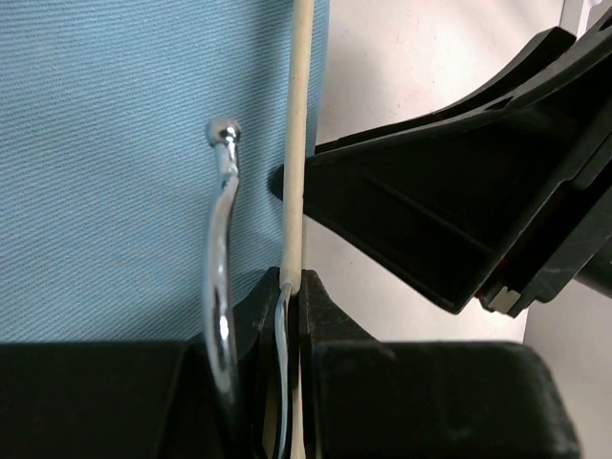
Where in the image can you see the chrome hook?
[222,249]

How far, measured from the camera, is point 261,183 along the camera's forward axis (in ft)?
0.52

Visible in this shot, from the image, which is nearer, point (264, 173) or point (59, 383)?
point (59, 383)

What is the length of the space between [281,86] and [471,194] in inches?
3.15

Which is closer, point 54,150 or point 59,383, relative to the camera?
point 59,383

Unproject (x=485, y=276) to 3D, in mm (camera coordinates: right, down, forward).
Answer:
(58, 14, 123)

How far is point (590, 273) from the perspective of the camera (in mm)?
139

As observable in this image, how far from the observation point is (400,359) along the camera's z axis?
33mm

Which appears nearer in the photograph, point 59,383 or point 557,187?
point 59,383

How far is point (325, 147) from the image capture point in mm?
165

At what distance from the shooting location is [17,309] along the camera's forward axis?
0.364 ft

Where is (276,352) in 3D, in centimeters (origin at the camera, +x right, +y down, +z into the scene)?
(-0.8, 3.1, 9.7)

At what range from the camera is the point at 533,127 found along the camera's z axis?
11.2 centimetres

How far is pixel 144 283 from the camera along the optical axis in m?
0.14

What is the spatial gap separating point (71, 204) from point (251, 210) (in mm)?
66

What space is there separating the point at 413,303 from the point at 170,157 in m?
0.21

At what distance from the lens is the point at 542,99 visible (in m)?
0.11

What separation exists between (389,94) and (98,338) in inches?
7.93
